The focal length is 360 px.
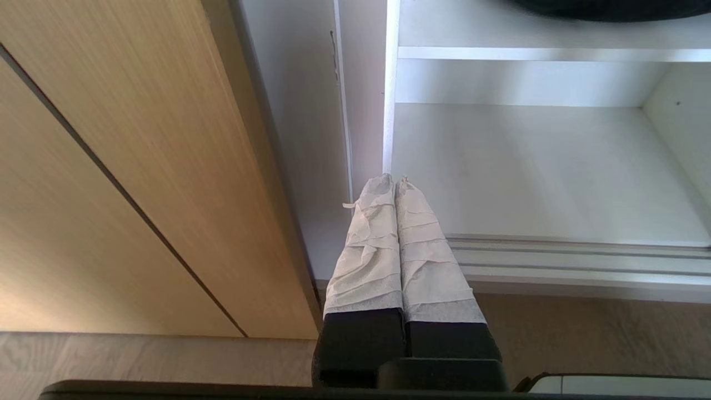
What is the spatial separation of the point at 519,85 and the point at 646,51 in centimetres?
55.7

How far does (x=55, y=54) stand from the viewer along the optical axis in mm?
252

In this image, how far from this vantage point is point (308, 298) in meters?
0.581

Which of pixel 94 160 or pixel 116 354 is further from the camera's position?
pixel 116 354

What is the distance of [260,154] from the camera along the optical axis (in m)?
0.332

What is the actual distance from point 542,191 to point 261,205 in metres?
0.721

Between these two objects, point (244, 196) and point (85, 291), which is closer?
point (244, 196)

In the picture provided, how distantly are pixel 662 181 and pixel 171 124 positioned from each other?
104.6 centimetres

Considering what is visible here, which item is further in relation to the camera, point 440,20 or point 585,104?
point 585,104

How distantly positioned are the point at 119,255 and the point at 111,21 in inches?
13.44

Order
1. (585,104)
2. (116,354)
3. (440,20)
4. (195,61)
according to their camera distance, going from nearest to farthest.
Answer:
(195,61), (440,20), (116,354), (585,104)

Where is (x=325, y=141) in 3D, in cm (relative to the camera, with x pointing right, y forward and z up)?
(-3.4, 44.7, 8.1)

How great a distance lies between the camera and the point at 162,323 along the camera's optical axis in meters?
0.670

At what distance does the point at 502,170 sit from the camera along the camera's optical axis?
2.902 ft

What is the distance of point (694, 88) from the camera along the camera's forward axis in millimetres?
849

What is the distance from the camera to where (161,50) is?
9.62 inches

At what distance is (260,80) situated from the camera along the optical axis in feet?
1.215

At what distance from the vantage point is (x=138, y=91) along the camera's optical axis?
27.2 cm

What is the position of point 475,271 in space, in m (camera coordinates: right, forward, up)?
(0.247, 0.735, -0.131)

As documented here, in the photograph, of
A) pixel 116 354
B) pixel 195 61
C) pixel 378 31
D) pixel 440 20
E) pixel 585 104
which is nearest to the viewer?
pixel 195 61

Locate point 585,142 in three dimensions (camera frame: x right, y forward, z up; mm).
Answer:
(597, 926, 168)

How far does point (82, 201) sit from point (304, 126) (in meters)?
0.251

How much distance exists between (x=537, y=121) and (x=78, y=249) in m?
1.026
